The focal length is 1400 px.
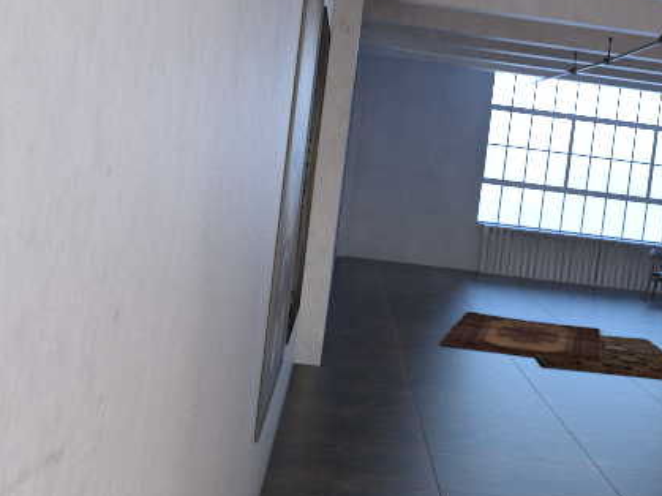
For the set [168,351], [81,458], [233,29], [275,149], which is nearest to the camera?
[81,458]

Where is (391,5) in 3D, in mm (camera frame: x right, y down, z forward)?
(744, -2986, 17323)

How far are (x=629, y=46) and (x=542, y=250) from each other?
25.6 ft

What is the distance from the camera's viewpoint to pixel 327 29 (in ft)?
33.2

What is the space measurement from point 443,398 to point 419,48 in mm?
11049

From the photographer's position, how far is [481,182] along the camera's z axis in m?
24.8

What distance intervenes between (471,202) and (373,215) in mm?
1754

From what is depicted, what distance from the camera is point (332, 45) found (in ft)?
38.6

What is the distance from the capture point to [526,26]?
17.3m

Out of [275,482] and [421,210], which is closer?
[275,482]

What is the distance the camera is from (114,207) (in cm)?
158

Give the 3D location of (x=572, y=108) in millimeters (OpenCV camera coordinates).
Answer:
(4320, -2514, 24814)

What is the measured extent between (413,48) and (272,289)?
51.6 ft

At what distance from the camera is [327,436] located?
9021 millimetres

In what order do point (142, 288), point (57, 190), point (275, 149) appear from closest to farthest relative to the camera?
1. point (57, 190)
2. point (142, 288)
3. point (275, 149)

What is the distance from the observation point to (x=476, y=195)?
2483 cm

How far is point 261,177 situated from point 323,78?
20.5 feet

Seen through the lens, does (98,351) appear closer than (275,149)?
Yes

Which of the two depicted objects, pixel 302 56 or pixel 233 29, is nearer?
pixel 233 29

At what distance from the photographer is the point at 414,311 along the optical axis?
17.0 meters

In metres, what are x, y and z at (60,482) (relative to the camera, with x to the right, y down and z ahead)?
(-0.27, 0.24, 1.45)

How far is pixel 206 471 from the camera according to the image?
3401mm

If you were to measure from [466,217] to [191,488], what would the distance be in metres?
22.0
